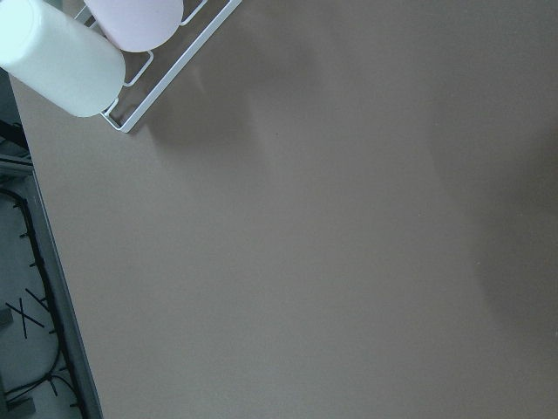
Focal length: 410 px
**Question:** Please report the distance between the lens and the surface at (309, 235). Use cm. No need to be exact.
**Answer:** Approx. 41 centimetres

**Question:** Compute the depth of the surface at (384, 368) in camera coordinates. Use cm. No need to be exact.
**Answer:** Approx. 40 centimetres

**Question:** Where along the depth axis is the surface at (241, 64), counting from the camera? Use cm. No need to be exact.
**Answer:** Approx. 43 centimetres

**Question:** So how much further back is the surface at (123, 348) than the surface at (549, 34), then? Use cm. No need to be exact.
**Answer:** Approx. 8 centimetres

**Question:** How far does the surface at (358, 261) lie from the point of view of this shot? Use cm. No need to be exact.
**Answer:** Approx. 40 centimetres

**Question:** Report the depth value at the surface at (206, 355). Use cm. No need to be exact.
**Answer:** Approx. 43 centimetres

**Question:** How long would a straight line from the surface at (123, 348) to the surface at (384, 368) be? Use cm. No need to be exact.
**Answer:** Approx. 28 centimetres

